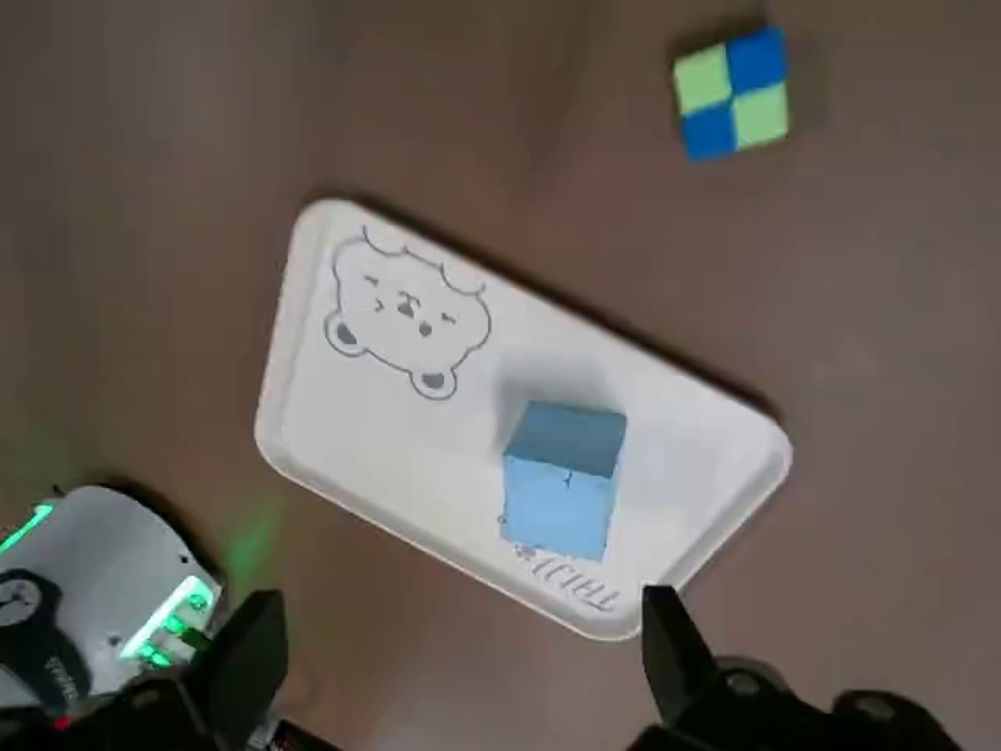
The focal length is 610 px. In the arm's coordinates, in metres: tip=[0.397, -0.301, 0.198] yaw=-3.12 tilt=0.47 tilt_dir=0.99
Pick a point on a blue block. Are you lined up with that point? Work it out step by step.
Blue block: pixel (560, 457)
Where the gripper would land: (592, 303)
Error right in the picture ~ -0.005 m
Error up in the picture ~ -0.069 m
Picture right, in the arm's axes = (cos(yaw), sin(yaw)) = (cos(-3.12), sin(-3.12)) = (-1.000, -0.022)
Picture up, in the arm's axes = (-sin(yaw), cos(yaw)) = (0.022, -1.000)
Move = error right * picture right + error up * picture up = -0.005 * (-1.000, -0.022) + (-0.069) * (0.022, -1.000) = (0.003, 0.069) m
Target = tip + move = (0.397, -0.301) + (0.003, 0.069) = (0.400, -0.232) m
Length of the move = sqrt(0.003**2 + 0.069**2) = 0.069 m
Lined up (within 0.02 m)? 0.069 >= 0.02, so no
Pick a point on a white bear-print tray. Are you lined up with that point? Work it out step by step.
White bear-print tray: pixel (412, 355)
Where the gripper would land: (592, 303)
Error right in the picture ~ -0.109 m
Error up in the picture ~ -0.045 m
Picture right, in the arm's axes = (cos(yaw), sin(yaw)) = (cos(-3.12), sin(-3.12)) = (-1.000, -0.022)
Picture up, in the arm's axes = (-sin(yaw), cos(yaw)) = (0.022, -1.000)
Move = error right * picture right + error up * picture up = -0.109 * (-1.000, -0.022) + (-0.045) * (0.022, -1.000) = (0.108, 0.047) m
Target = tip + move = (0.397, -0.301) + (0.108, 0.047) = (0.505, -0.254) m
Length of the move = sqrt(0.108**2 + 0.047**2) = 0.118 m
Lined up (within 0.02 m)? 0.118 >= 0.02, so no
